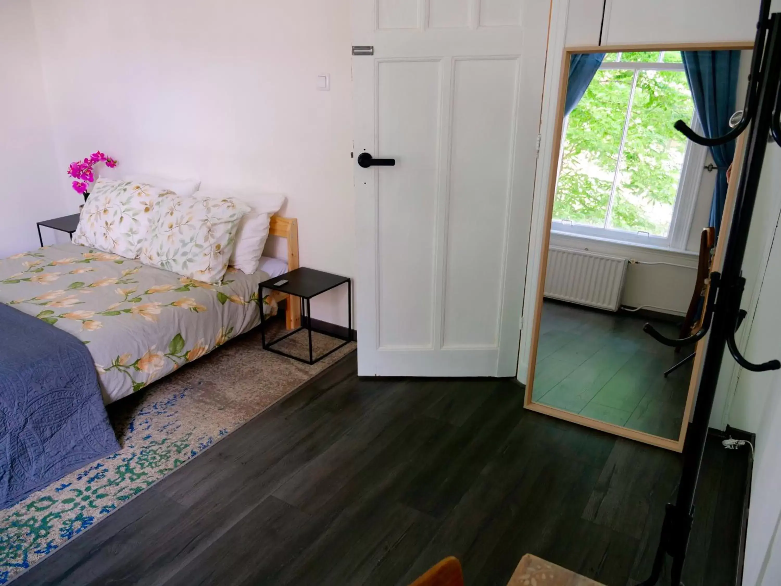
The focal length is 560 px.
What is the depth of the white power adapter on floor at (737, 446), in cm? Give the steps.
Opposite edges: (722, 440), (754, 455)
Actual size ~ 14.6 cm
Size in the image = sqrt((754 - 722)**2 + (455 - 440)**2) = 35 px
Depth = focal length * actual size / size in the image = 560 * 14.6 / 35 = 233.6 cm
